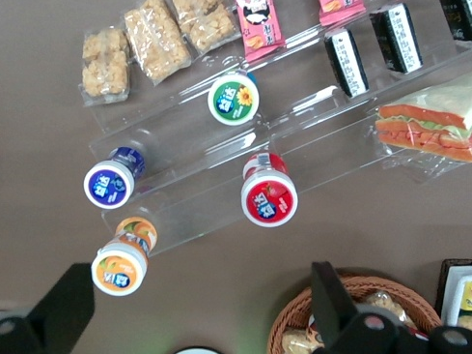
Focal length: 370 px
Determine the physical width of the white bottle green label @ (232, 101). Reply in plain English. The breadth of the white bottle green label @ (232, 101) is about 4.3 cm.
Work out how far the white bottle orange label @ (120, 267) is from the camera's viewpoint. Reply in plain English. The range from the camera to the white bottle orange label @ (120, 267) is 38.4 cm.
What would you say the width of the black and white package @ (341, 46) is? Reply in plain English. The black and white package @ (341, 46) measures 3.1 cm across.
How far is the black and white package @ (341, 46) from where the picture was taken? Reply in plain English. The black and white package @ (341, 46) appears at a camera distance of 40.8 cm.
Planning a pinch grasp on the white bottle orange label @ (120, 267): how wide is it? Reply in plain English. The white bottle orange label @ (120, 267) is roughly 4.7 cm across.
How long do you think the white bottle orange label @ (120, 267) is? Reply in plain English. From one end to the other, the white bottle orange label @ (120, 267) is roughly 9.0 cm.
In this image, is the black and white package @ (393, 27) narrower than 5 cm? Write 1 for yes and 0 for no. 1
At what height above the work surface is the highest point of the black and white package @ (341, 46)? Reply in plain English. Measured up from the work surface, the highest point of the black and white package @ (341, 46) is at 14.2 cm.
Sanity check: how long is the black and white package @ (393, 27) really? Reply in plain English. At its longest, the black and white package @ (393, 27) measures roughly 7.5 cm.
